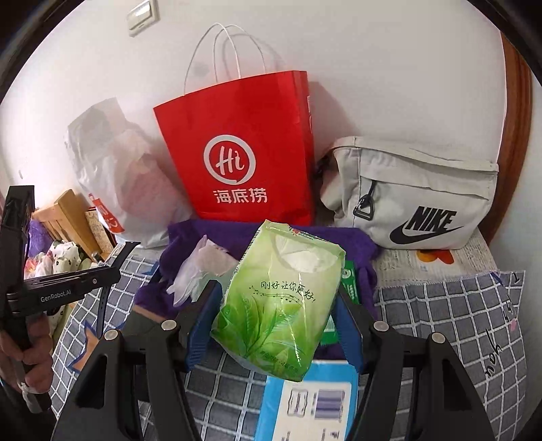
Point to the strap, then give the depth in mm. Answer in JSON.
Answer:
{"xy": [103, 305], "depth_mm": 161}

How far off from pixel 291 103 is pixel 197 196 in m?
0.237

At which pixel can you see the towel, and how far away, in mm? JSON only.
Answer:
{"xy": [190, 237], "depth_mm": 385}

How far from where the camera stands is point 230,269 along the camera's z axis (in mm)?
302

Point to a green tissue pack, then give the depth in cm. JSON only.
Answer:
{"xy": [278, 299], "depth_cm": 9.8}

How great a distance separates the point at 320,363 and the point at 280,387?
0.045 m

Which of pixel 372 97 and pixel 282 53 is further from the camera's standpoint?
pixel 372 97

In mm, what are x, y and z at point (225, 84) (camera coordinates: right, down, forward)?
(-65, -192, 221)

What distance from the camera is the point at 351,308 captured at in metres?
0.084

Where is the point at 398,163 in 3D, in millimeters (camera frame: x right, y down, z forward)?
(175, -96, 249)

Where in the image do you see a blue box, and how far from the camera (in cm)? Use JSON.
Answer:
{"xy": [305, 400], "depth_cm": 14.1}

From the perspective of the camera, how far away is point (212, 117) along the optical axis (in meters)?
0.253

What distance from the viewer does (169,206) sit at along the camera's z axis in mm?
374

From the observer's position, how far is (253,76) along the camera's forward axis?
0.690ft

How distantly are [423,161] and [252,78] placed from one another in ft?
0.859

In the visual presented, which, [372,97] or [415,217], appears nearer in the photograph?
[415,217]

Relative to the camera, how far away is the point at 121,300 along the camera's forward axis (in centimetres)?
31.3

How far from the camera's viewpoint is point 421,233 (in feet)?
0.906

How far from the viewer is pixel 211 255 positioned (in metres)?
0.299

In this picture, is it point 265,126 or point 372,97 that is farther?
point 372,97

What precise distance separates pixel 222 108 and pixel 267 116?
0.064m
